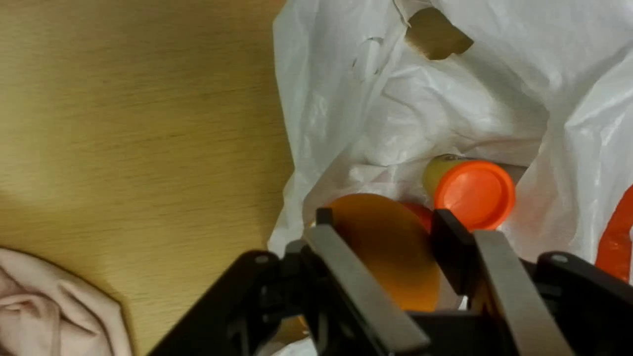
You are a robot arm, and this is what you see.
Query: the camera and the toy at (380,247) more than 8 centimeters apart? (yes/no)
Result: Yes
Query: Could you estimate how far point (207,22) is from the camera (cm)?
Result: Approximately 25.2 centimeters.
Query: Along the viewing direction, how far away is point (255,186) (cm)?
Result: Somewhere near 29.1 centimeters.
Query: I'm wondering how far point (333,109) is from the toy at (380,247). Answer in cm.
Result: Just about 8.9 centimeters.
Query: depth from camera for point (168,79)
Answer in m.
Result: Estimated at 0.265 meters.
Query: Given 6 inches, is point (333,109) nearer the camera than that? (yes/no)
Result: No
